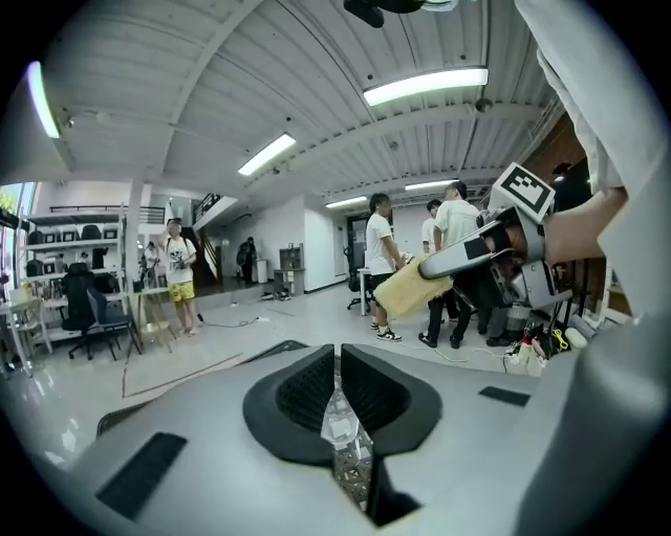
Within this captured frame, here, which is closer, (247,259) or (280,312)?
(280,312)

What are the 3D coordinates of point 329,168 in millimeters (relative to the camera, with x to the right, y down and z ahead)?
(-150, -2132, 3058)

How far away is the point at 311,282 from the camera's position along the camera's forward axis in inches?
170.71

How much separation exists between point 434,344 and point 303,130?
3.282 meters

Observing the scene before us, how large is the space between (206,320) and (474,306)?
10.669 ft

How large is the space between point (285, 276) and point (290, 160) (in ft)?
9.347

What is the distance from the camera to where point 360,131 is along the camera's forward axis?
1905 millimetres

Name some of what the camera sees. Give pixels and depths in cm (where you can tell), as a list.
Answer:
- sponge [409,288]: 17.9 cm
- cup [338,420]

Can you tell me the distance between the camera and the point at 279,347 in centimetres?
48.6

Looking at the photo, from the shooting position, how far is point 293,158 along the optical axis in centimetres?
256.5

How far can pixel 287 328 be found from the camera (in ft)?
6.947

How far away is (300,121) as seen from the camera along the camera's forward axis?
172.2 cm

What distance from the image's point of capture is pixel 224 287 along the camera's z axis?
3749 millimetres

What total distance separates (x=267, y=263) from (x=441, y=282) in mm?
5202

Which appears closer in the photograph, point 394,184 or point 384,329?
point 384,329

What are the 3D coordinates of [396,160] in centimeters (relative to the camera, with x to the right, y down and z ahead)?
(122.9, -219.7, 277.6)

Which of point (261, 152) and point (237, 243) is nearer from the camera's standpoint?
point (261, 152)

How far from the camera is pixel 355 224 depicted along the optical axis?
216.57 inches
